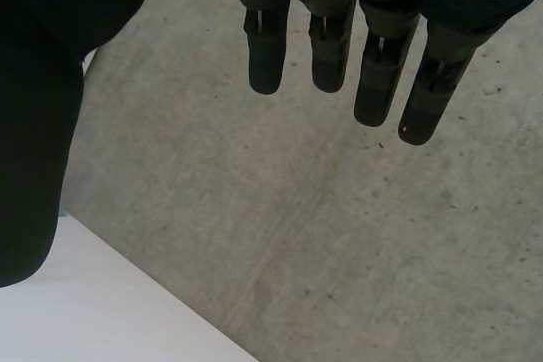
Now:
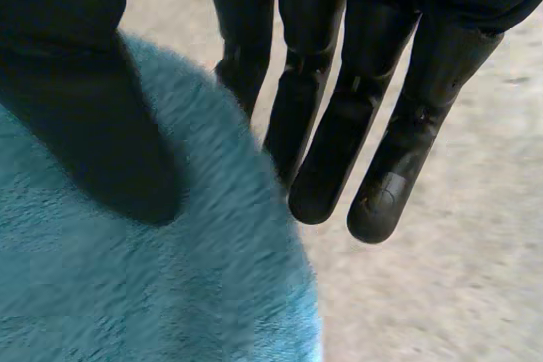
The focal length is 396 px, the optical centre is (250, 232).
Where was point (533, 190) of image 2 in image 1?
[540, 170]
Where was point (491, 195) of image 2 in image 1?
[507, 184]
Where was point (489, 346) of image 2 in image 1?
out of view
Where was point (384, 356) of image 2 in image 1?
[466, 341]
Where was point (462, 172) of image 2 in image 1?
[477, 172]
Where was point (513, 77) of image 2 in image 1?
[491, 90]
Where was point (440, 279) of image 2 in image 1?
[490, 263]
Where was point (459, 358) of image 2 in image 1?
[530, 324]
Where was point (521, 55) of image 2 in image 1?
[491, 72]
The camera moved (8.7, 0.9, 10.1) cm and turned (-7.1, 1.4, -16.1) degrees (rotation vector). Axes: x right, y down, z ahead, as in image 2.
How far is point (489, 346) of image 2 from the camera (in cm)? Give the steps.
Same point in image 1: out of view, so can't triangulate
Estimated depth ≈ 47.5 cm
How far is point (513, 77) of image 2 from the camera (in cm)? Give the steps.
Same point in image 1: (491, 90)
Lens distortion: small
With the camera's turn undone = (491, 90) rotated by (7.1, -1.4, 16.1) degrees = (525, 110)
Parallax in y = 110 − 77 = 33 px
Pixels from centre = 110 − 232 = -122 px
Depth = (focal length × move down − pixels from centre × move ahead) ÷ parallax = (396 × 0.9 − (-122) × 10.1) ÷ 33 = (356.4 − (-1232.2)) ÷ 33 = 1588.6 ÷ 33 = 48.1 cm
